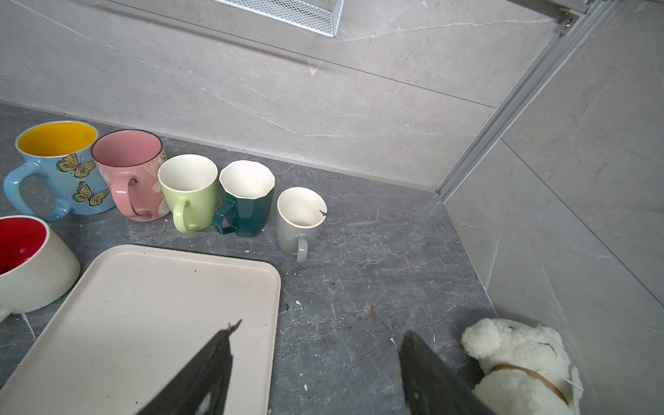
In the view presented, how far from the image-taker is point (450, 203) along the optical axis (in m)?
0.669

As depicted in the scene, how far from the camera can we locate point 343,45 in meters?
0.460

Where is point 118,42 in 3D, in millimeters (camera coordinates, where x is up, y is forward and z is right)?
(305, 458, -396)

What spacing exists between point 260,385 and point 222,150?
0.461 metres

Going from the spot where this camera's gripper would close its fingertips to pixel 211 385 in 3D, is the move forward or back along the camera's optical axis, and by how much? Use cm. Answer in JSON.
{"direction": "back", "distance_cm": 1.9}

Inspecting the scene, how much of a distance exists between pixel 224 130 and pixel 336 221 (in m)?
0.346

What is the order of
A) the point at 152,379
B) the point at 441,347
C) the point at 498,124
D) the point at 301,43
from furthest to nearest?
1. the point at 498,124
2. the point at 301,43
3. the point at 441,347
4. the point at 152,379

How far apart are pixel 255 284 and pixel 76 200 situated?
0.295m

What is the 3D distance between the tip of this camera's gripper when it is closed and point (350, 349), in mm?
303

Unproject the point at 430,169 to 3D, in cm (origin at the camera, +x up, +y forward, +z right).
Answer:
(10.1, 65.0, 30.9)

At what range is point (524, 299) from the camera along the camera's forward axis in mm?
454

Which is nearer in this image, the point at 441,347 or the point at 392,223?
the point at 441,347

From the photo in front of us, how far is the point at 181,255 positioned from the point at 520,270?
63.8cm

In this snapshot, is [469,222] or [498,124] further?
[469,222]

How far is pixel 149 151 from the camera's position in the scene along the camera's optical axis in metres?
0.369

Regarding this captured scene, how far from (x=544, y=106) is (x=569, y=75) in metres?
0.055

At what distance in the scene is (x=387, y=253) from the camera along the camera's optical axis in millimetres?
493

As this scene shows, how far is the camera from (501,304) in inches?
19.30

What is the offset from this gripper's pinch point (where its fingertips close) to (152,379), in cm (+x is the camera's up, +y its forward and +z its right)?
(-14.0, 18.1, -19.9)

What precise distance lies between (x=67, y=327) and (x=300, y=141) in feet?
1.643

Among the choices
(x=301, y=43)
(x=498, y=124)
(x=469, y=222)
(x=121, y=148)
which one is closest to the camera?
(x=121, y=148)

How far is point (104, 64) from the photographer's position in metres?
0.483

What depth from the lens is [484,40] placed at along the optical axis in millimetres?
456

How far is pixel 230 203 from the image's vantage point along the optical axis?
0.348 metres

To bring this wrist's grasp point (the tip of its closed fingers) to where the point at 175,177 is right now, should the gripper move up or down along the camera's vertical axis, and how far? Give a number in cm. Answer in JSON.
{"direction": "up", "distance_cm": 9.6}

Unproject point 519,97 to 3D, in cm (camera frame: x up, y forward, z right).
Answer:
(22.3, 50.1, 43.2)
